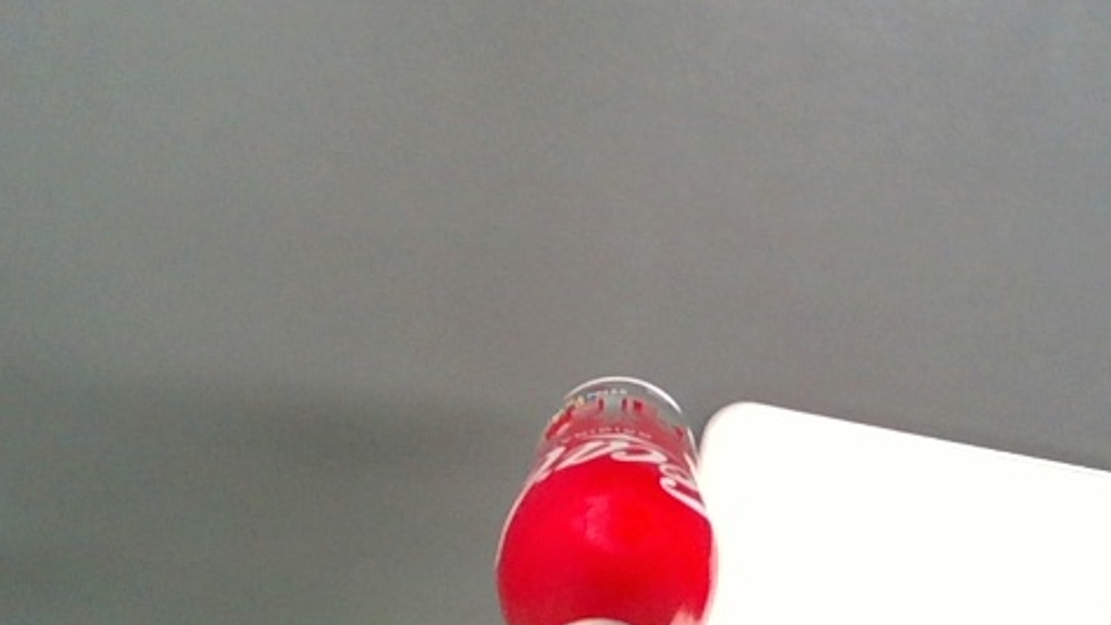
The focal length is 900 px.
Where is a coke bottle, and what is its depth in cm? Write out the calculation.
Location: (604, 553)
Endpoints: (504, 612), (705, 612)
Apparent span = 705 - 504 = 201 px
Real span ≈ 4.0 cm
Depth = focal length × real span / apparent span = 900 × 4.0 / 201 = 17.9 cm
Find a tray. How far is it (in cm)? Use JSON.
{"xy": [985, 574], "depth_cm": 74.9}
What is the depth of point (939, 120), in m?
0.650
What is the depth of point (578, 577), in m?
0.171
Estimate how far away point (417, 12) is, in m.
0.611
